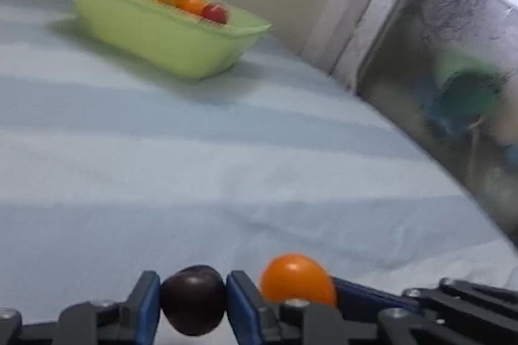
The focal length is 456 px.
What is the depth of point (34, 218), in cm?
18.5
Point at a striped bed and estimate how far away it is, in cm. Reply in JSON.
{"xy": [7, 155], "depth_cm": 21.0}
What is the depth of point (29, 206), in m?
0.189
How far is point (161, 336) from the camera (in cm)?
16.4
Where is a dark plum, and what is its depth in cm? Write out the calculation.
Location: (192, 301)
Opposite edges: (181, 269), (208, 333)
Size in the image = sqrt((208 - 181)^2 + (333 - 269)^2) = 69 px
Actual size ≈ 2.2 cm
Distance from the camera = focal length * actual size / size in the image = 456 * 2.2 / 69 = 14.5 cm
